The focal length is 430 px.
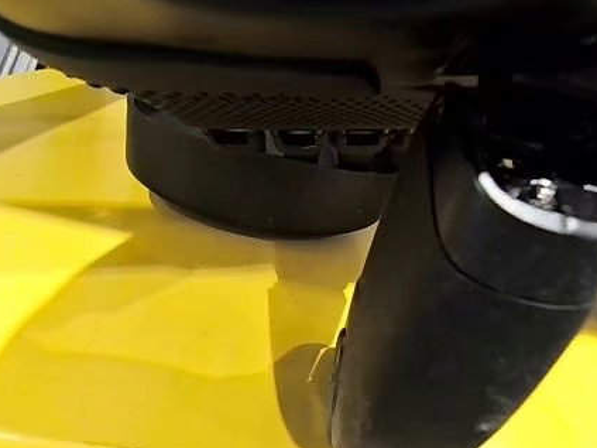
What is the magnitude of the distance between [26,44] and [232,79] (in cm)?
2.9

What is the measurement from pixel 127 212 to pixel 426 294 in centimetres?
14.4

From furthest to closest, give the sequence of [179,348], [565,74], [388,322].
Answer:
[179,348] > [388,322] > [565,74]

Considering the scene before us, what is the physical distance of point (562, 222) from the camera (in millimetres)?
52

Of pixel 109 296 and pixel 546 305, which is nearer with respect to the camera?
pixel 546 305

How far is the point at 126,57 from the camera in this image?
0.063 m

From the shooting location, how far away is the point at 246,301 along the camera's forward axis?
13.7 cm

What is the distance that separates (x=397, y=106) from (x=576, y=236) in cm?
3.5

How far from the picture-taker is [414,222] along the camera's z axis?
64 mm

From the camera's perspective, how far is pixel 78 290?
0.132 m

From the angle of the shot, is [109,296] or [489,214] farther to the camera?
[109,296]

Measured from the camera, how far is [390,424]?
0.255 ft

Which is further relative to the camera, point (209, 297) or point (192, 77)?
point (209, 297)

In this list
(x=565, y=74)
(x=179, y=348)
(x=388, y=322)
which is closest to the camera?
(x=565, y=74)

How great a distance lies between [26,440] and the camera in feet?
0.356

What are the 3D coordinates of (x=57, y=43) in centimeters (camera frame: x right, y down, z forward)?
(-3.4, -2.5, 6.3)

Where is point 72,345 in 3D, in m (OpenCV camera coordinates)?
(-0.059, 0.032, 0.123)

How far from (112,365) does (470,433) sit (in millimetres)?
91

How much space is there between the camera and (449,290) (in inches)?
2.41

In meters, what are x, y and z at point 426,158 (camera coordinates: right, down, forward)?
(0.019, -0.010, 0.062)

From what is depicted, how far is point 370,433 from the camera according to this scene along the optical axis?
0.264 feet

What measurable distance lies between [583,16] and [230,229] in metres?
0.143
